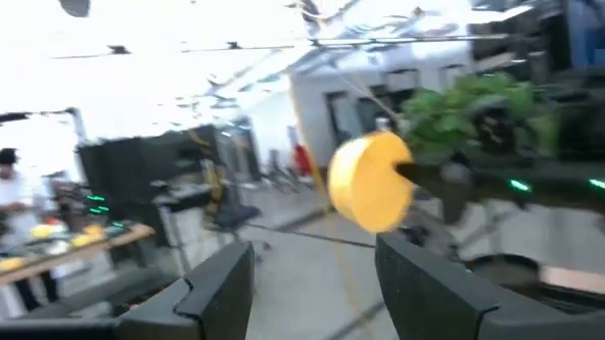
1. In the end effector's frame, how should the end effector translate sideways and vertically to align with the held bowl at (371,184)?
Go 10.4 centimeters to the right and 8.4 centimeters down.
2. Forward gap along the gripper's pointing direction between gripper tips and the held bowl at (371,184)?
30.1 centimeters in the pointing direction.
